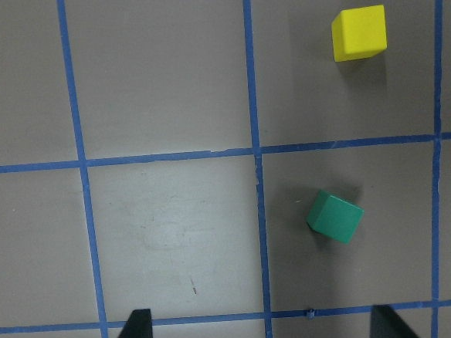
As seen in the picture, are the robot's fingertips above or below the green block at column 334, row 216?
below
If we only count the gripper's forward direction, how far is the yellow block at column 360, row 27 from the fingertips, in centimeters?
28.2 cm
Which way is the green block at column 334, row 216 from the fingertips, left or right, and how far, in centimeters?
right by 11.4 cm
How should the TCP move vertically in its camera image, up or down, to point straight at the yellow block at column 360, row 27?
up
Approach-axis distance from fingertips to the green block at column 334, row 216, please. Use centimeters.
28.7 cm
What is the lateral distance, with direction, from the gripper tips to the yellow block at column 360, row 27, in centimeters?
right by 13.6 cm
